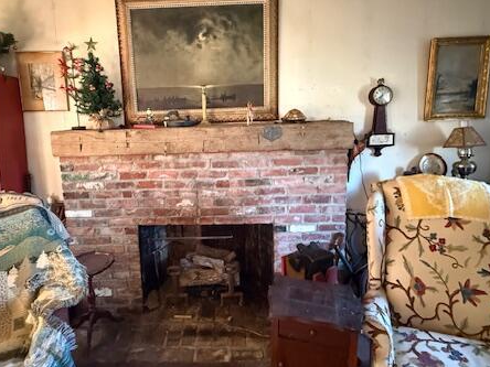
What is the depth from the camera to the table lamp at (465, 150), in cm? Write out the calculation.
Opposite edges: (472, 126), (453, 175)
Real size parallel to the image plane ≈ 35.9 cm
Apparent size = sqrt((472 - 453)^2 + (175 - 126)^2) = 53 px
Focal length ≈ 300 px
Distance from the camera = focal length * real size / apparent size = 300 * 35.9 / 53 = 203.2 cm
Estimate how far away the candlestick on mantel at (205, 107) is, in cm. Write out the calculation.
Opposite edges: (204, 84), (205, 124)
Real size parallel to the image plane ≈ 28.2 cm
Apparent size = sqrt((205 - 204)^2 + (124 - 84)^2) = 40 px
Distance from the camera = focal length * real size / apparent size = 300 * 28.2 / 40 = 211.5 cm
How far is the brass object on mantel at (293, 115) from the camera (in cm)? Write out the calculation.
Opposite edges: (281, 118), (306, 117)
Real size parallel to the image plane ≈ 16.9 cm
Apparent size = sqrt((306 - 281)^2 + (118 - 117)^2) = 25 px
Distance from the camera = focal length * real size / apparent size = 300 * 16.9 / 25 = 202.8 cm
